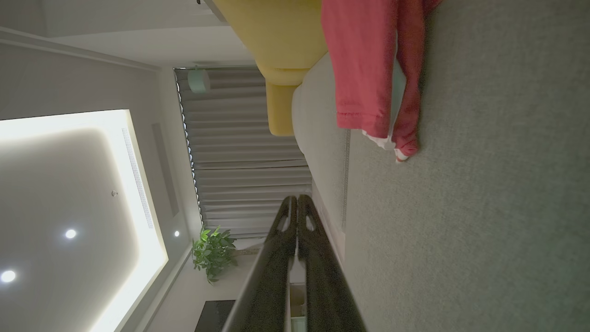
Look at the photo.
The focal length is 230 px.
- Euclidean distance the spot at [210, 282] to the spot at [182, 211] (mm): 1395
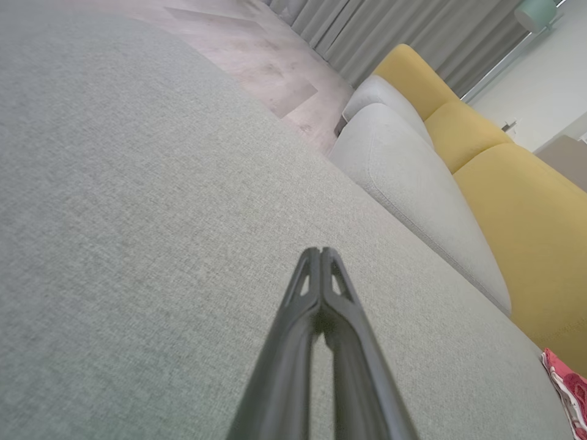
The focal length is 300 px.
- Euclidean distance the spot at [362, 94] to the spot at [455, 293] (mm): 1635
